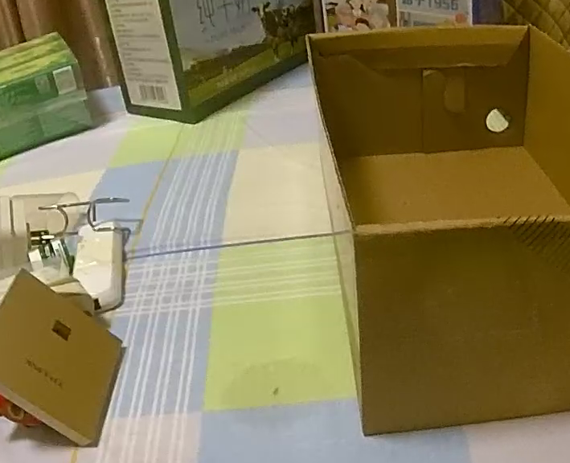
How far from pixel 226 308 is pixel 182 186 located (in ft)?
0.642

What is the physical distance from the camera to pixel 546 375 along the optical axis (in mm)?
287

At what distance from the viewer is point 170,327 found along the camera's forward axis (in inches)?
16.10

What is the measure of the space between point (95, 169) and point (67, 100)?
131 millimetres

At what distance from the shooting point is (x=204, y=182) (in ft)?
1.898

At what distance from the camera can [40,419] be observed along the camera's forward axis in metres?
0.311

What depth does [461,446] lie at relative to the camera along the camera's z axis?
297 mm

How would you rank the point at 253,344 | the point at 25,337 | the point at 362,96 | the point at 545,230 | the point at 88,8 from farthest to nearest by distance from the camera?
the point at 88,8 > the point at 362,96 > the point at 253,344 > the point at 25,337 > the point at 545,230

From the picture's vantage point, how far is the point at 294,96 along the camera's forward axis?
74.2cm

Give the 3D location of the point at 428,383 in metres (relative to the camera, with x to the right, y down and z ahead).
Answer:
(0.072, 0.074, 0.288)

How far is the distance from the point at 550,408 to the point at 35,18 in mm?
1593

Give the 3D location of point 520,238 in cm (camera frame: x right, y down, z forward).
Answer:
(9.9, 0.0, 24.2)

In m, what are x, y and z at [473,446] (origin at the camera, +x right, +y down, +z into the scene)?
(0.102, 0.111, 0.296)

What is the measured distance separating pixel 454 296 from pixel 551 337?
0.200 feet

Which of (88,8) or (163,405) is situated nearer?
(163,405)

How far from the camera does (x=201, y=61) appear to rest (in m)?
0.687

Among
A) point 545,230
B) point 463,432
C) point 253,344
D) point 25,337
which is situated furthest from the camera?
point 253,344

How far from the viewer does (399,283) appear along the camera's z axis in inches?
10.05

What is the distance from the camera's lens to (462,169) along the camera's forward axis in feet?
1.796

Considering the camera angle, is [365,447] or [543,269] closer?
[543,269]

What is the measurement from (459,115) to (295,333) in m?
0.294

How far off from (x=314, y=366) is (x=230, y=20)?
0.493 meters
